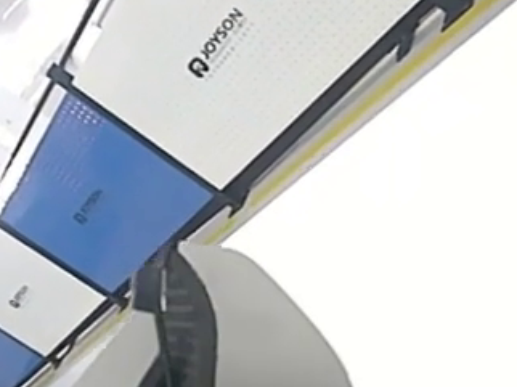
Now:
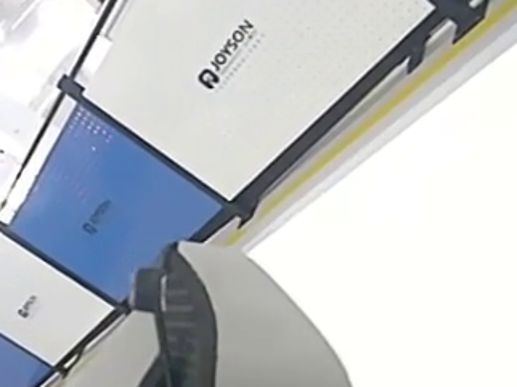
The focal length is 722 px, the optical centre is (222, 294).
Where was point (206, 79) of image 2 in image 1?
[196, 68]
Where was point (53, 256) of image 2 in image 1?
[44, 246]
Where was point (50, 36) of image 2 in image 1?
[41, 25]
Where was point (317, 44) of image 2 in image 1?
[308, 32]
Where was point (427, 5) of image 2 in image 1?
out of view
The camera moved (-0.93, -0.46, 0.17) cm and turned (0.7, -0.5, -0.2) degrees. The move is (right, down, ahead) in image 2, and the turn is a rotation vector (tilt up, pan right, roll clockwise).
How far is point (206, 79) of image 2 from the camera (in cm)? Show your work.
In image 1: (196, 68)
Lens distortion: small
With the camera's turn undone = (196, 68) rotated by (-0.7, 0.5, 0.2) degrees = (203, 78)
Disparity in x = 203 - 206 = -3 px, too small to triangulate
Depth: about 259.9 cm
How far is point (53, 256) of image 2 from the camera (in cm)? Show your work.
In image 1: (44, 246)
Lens distortion: small
With the camera's turn undone = (44, 246) rotated by (-0.7, 0.5, 0.2) degrees = (51, 254)
Disparity in x = 51 - 53 = -2 px, too small to triangulate
Depth: about 388.7 cm
